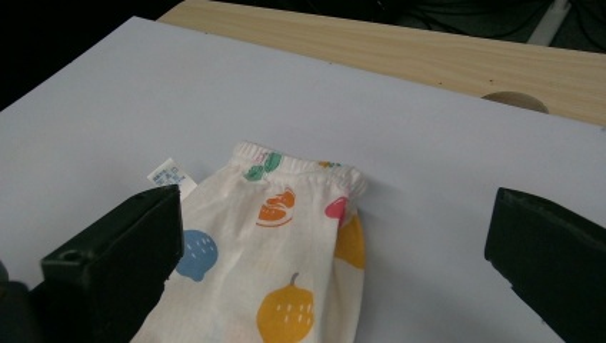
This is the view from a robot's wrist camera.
Camera-to-small label located at (x=172, y=175) range?
A. 37.7 cm
B. 21.9 cm
C. 64.7 cm
B
If I'm looking through this camera, how far away is the surface at (x=75, y=227)?
A. 24.9 cm
B. 46.8 cm
A
How far does the surface at (x=227, y=306) lie from the point of view of this shot?
A. 10.8 cm
B. 17.0 cm
B
How far do you reckon the surface at (x=353, y=287) is from the small label located at (x=172, y=175)?
A. 8.3 cm
B. 14.5 cm
C. 4.7 cm
B
Tell me if the surface at (x=353, y=287) is nearer to the camera than 25 cm.
A. No
B. Yes
B
The surface at (x=156, y=166) vs the surface at (x=550, y=127): how much deeper into the scene is the first?
A. 7.9 cm
B. 5.0 cm
C. 12.5 cm
A
Depth estimate for the surface at (x=213, y=329), please.
A. 67.8 cm
B. 134.9 cm
C. 17.1 cm
D. 34.0 cm
C
